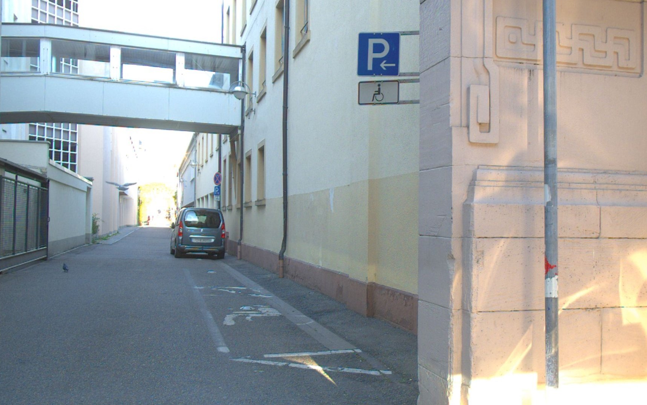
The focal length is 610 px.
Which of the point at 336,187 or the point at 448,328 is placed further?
the point at 336,187

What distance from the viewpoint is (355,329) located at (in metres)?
7.33

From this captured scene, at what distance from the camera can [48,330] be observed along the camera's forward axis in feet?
23.3

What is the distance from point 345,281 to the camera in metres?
9.32

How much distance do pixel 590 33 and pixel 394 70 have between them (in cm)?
276

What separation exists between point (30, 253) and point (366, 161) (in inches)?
453

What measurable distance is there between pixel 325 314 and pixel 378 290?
1.00 metres

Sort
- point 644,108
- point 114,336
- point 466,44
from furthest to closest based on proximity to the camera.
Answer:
point 114,336, point 644,108, point 466,44

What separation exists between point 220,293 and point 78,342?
4500mm

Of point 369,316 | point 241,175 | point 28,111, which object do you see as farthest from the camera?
point 241,175

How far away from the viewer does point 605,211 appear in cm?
315

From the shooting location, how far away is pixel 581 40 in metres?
3.25

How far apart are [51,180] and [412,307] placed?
52.4 feet

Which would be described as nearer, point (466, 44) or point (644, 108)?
point (466, 44)

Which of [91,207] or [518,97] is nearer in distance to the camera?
[518,97]

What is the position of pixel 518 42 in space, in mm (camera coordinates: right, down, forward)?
(1006, -787, 3130)

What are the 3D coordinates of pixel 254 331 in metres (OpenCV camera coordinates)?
(-0.80, 1.44, 7.18)

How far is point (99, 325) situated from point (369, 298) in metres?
3.36

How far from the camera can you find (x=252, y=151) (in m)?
19.4

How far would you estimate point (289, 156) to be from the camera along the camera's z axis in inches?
544

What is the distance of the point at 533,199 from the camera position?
10.0ft

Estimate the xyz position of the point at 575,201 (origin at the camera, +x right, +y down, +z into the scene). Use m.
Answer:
(1.30, 0.00, 3.11)

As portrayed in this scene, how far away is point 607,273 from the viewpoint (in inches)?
123
